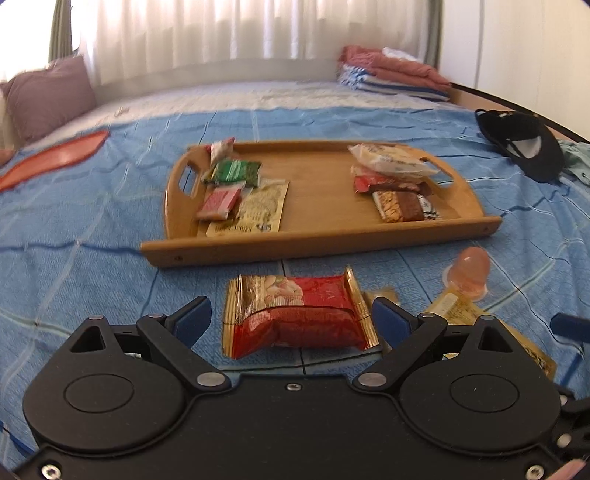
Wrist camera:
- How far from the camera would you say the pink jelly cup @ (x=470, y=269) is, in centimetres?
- approximately 18.6 centimetres
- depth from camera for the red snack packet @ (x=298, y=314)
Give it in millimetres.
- approximately 146 millimetres
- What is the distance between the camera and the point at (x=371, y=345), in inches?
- approximately 5.7 inches
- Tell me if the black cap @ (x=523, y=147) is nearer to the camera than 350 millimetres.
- nope
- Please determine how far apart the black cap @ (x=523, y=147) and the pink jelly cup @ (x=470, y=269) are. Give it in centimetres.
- approximately 69.0 centimetres
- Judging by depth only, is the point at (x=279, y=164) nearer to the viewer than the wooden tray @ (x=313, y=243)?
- nope
